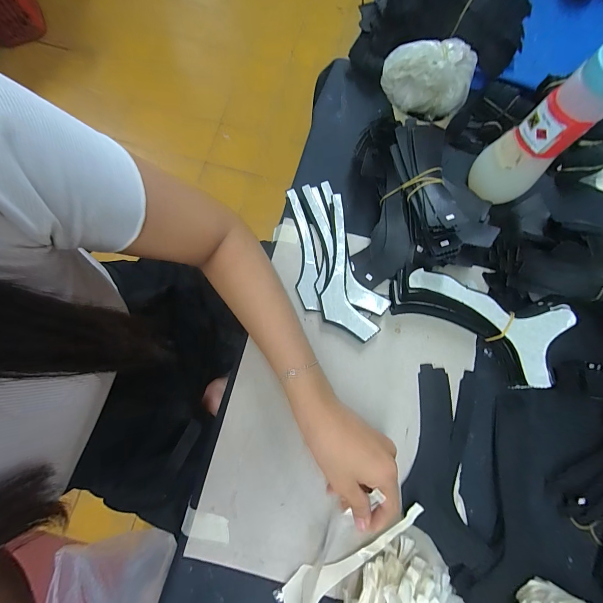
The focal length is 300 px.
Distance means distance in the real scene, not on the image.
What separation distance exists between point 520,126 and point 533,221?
0.13m

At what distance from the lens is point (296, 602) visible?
28.6 centimetres

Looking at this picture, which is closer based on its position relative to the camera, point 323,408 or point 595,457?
point 323,408

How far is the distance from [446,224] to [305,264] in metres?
0.16

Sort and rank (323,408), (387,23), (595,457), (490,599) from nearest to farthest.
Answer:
(323,408) < (490,599) < (595,457) < (387,23)

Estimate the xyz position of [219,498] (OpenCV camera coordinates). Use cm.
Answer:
(-8.7, 20.9, 32.0)

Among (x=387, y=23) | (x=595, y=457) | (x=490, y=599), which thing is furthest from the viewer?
(x=387, y=23)

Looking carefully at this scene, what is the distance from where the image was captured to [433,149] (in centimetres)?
32.5

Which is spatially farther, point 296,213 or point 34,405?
point 296,213

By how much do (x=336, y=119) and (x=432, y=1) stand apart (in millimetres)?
176

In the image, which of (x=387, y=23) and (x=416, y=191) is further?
(x=387, y=23)

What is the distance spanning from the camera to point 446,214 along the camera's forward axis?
31.3 cm

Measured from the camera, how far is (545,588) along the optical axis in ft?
0.98

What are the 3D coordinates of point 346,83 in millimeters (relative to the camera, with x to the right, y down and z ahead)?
(67, -329, 454)

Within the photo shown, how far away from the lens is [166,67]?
146.3 cm

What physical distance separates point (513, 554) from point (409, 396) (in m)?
0.18

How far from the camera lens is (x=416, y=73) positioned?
369 mm

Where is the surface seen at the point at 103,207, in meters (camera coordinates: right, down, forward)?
(-0.126, -0.060, 0.191)

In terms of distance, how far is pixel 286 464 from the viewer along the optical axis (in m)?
0.33

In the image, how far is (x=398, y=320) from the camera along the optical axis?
370 mm

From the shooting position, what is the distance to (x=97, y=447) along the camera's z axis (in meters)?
0.39

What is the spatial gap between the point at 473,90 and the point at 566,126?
0.757 ft

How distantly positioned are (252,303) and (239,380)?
105mm
